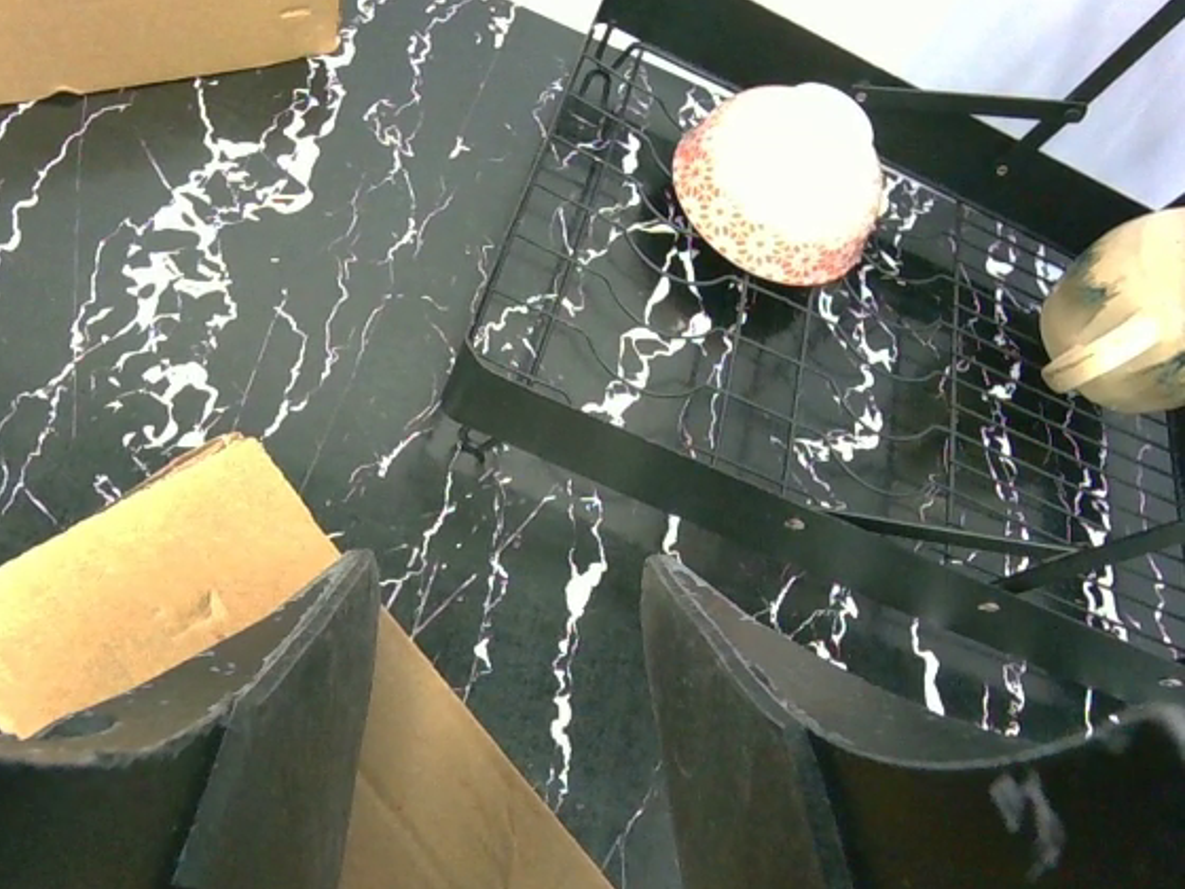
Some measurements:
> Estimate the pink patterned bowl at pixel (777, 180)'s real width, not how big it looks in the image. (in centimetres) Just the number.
10.2
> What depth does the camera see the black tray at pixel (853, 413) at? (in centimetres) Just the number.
44.5
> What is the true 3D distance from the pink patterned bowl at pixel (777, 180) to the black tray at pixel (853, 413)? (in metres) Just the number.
0.130
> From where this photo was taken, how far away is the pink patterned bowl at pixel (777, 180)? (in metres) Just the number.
0.406
